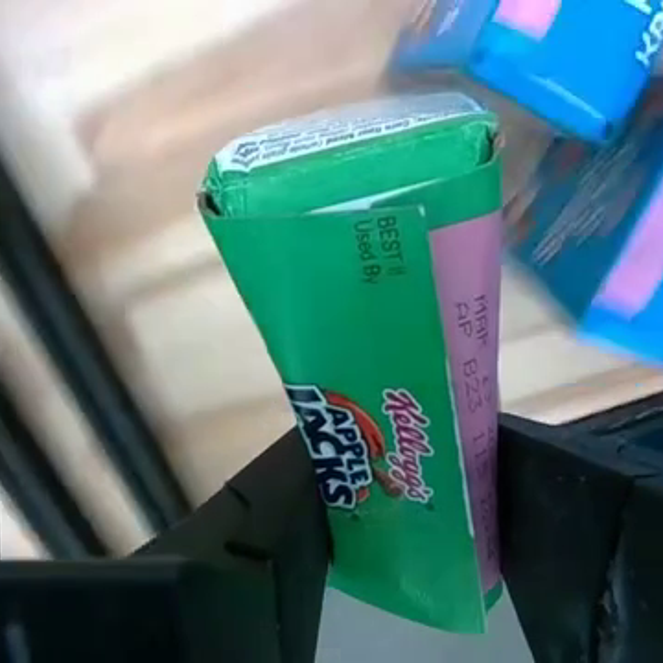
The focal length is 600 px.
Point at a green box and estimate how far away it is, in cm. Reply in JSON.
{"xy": [369, 350], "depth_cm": 7.9}
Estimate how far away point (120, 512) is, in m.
0.323
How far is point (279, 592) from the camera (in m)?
0.061
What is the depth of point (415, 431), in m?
0.082
